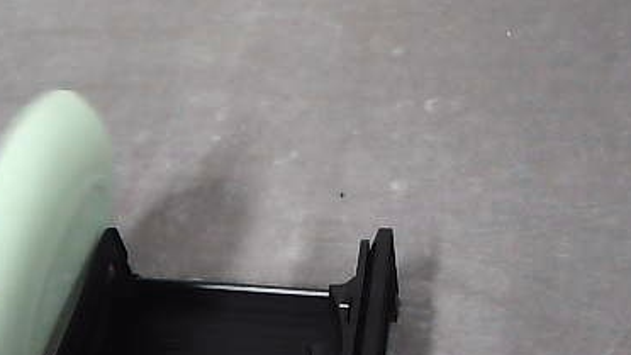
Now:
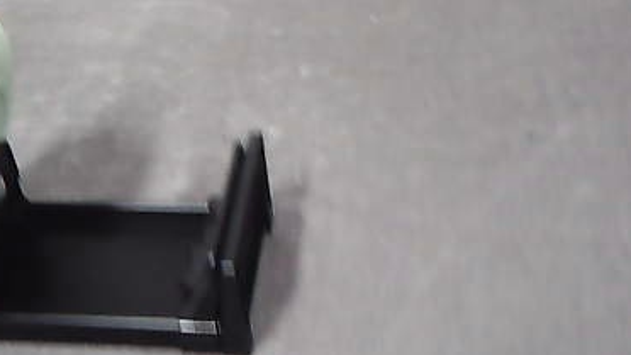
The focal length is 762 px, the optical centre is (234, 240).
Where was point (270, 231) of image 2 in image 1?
[397, 323]
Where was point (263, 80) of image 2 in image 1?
[383, 117]
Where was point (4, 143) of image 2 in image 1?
[108, 229]
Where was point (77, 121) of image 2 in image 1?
[182, 167]
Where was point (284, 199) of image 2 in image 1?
[411, 278]
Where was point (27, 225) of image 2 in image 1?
[137, 302]
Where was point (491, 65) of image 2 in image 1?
out of view
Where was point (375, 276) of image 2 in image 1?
out of view
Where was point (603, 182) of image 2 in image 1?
out of view
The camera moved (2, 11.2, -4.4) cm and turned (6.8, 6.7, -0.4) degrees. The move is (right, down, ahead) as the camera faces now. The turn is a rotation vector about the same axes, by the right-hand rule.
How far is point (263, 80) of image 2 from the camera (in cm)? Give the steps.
In image 1: (383, 117)
Lens distortion: small
With the camera's turn undone = (383, 117) rotated by (-6.8, -6.7, 0.4) degrees = (291, 210)
Shift in y = 210 - 80 = 130 px
Pixels from centre = 210 - 240 = -30 px
Depth = (focal length * move down - pixels from centre * move ahead) / shift = (762 * 11.2 - (-30) * (-4.4)) / 130 = (8534.4 - 132) / 130 = 8402.4 / 130 = 64.6 cm
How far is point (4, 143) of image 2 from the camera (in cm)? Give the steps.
In image 1: (108, 229)
Lens distortion: small
With the camera's turn undone = (108, 229) rotated by (-6.8, -6.7, 0.4) degrees = (13, 320)
Shift in y = 320 - 143 = 177 px
Pixels from centre = 320 - 240 = 80 px
Depth = (focal length * move down - pixels from centre * move ahead) / shift = (762 * 11.2 - 80 * (-4.4)) / 177 = (8534.4 - (-352)) / 177 = 8886.4 / 177 = 50.2 cm
